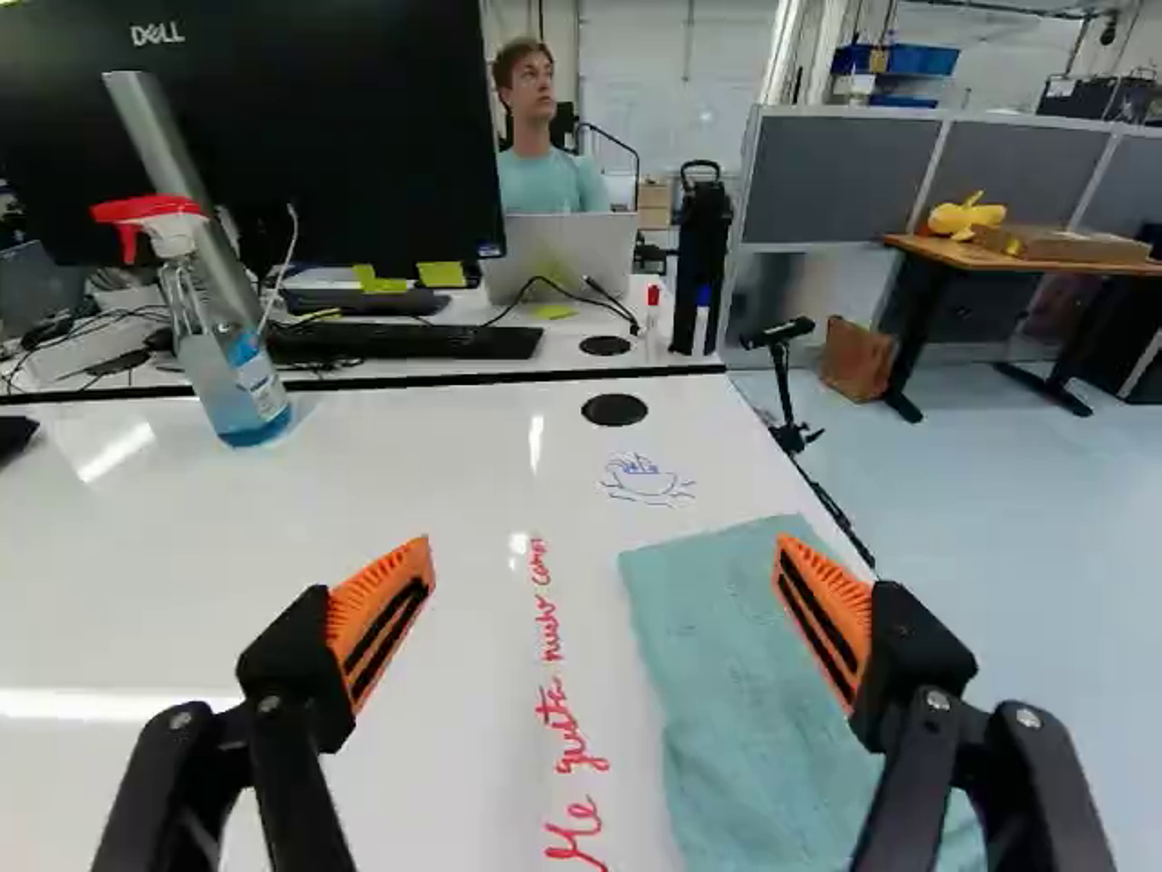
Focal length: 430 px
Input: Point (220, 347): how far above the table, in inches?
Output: 4.7 inches
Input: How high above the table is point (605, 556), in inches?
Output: 0.0 inches
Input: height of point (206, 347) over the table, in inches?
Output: 4.8 inches
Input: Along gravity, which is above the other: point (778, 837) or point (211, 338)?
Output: point (211, 338)
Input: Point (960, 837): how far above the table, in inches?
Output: 0.8 inches
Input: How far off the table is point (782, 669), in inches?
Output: 0.6 inches
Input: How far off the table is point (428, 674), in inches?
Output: 0.0 inches
